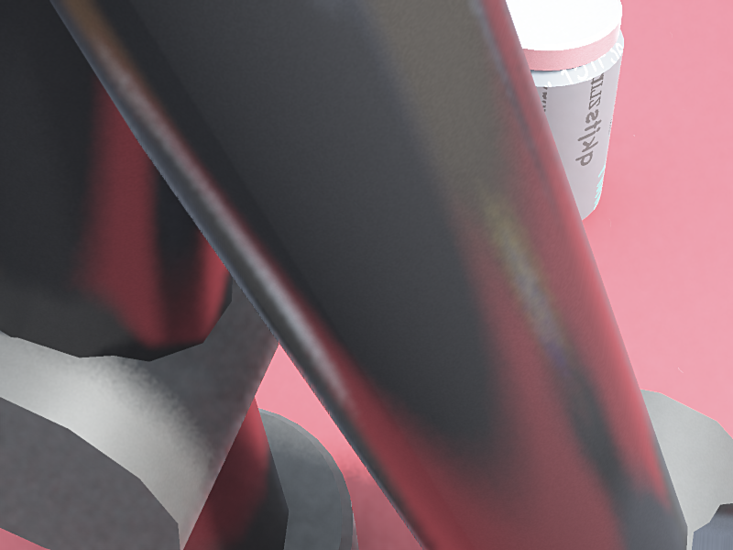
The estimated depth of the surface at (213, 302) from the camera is 0.234 m.
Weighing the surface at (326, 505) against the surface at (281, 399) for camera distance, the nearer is the surface at (326, 505).
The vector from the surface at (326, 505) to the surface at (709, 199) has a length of 0.290 m.
